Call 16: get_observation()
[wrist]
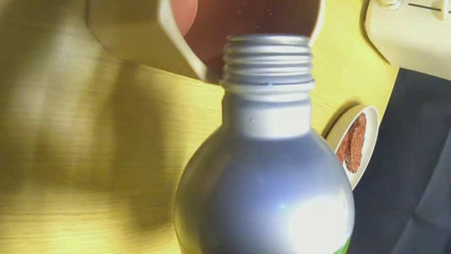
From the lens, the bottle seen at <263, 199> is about 7.1 centimetres away.
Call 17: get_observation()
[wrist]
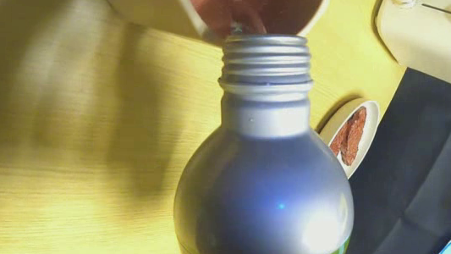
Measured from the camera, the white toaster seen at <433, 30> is 28.9 centimetres away.
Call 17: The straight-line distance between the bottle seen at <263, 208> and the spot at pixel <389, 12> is 42.0 centimetres.
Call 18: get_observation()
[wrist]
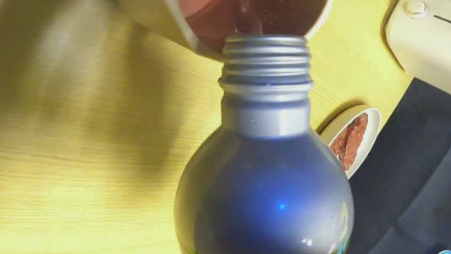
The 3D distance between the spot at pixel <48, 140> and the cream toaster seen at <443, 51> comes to 47.0 centimetres.
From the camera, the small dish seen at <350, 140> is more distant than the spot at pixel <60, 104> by 26.3 centimetres.
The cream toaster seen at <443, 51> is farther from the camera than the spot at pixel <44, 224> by 7.7 centimetres.
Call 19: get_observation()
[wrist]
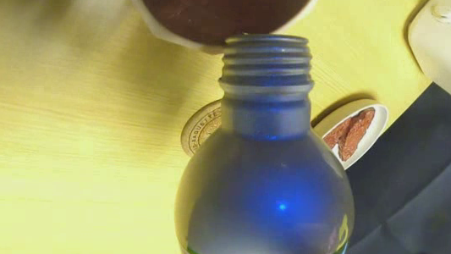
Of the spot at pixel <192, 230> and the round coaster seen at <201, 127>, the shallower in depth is the spot at pixel <192, 230>.
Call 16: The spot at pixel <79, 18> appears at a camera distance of 15.8 centimetres.
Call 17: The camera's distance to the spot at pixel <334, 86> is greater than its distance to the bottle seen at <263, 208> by 30.6 centimetres.
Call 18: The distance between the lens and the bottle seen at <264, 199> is 7.2 centimetres.
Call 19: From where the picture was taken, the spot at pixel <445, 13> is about 26.3 centimetres away.
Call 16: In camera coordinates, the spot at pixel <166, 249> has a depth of 24.8 centimetres.
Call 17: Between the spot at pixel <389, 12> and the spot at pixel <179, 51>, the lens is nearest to the spot at pixel <179, 51>.
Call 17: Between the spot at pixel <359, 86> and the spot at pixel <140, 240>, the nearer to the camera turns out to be the spot at pixel <140, 240>.
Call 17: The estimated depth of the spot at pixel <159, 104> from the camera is 22.7 centimetres.
